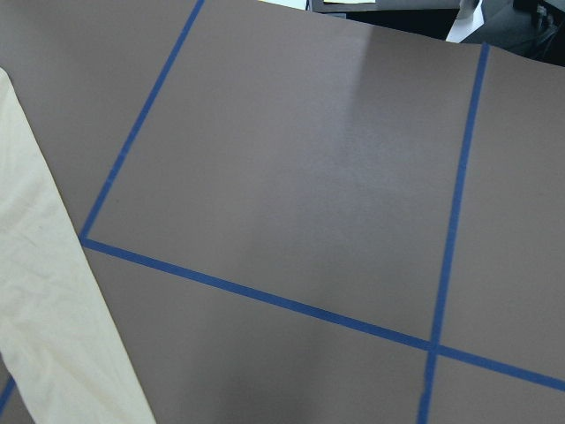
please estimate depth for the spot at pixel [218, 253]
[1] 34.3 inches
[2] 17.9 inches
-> 2
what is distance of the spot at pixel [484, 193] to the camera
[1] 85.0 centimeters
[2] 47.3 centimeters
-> 2
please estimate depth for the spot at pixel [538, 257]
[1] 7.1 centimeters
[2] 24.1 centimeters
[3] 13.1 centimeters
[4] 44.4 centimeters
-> 4
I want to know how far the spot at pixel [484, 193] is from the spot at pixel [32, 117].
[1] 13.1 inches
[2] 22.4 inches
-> 2
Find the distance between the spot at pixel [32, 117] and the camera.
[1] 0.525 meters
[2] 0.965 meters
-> 1
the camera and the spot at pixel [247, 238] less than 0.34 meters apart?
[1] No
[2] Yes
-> 1
